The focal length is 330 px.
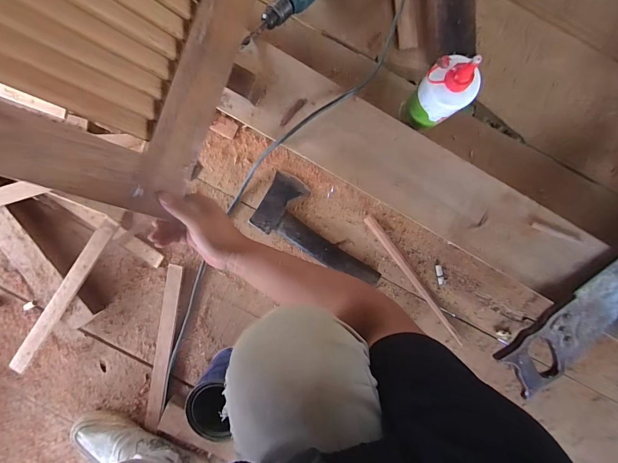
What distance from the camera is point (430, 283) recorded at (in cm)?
63.5

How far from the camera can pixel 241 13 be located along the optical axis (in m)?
0.422

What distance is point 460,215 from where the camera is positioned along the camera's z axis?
536 millimetres

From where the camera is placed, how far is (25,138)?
1.111 ft

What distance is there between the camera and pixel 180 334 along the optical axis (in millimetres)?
663

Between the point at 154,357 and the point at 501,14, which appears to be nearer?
the point at 501,14

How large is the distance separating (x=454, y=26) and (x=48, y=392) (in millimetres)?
1050

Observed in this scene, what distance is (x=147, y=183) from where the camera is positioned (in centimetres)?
41.1

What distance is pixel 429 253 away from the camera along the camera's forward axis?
62.9cm

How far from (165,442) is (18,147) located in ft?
1.964

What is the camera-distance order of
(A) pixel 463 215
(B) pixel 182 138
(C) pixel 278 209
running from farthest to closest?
(C) pixel 278 209, (A) pixel 463 215, (B) pixel 182 138

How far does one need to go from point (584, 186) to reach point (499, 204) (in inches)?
7.68

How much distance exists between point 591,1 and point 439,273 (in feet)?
1.740

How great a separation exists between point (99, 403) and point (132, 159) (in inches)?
22.77

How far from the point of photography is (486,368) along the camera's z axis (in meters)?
0.649

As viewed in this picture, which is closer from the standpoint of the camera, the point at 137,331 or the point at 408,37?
the point at 408,37

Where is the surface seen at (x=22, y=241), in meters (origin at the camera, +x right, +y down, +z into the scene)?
(-0.533, 0.019, 0.618)

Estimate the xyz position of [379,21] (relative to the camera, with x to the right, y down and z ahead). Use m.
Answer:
(0.124, -0.368, 0.581)

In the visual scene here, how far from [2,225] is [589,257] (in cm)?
101.4

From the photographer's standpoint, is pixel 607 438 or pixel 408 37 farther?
pixel 607 438

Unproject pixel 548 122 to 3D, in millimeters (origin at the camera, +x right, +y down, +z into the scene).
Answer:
(431, -196, 596)

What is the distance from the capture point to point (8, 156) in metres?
0.335

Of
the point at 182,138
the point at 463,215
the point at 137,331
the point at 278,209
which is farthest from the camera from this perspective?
the point at 137,331
